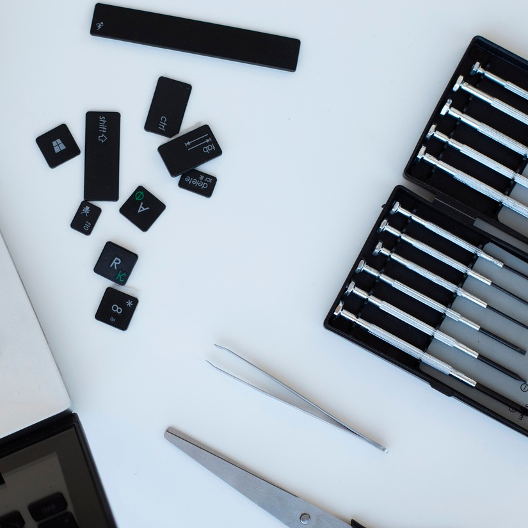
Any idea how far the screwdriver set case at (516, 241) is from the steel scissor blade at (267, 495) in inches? 6.7 inches
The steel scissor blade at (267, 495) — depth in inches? 19.8 inches
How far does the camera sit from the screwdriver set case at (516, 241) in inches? 20.2 inches
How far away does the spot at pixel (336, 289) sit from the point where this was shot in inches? 20.1 inches
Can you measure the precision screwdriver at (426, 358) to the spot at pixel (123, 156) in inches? 6.7 inches
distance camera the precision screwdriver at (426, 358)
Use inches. 19.5 inches
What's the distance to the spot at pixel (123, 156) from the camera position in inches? 20.3 inches
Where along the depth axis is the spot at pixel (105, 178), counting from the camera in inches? 20.3 inches
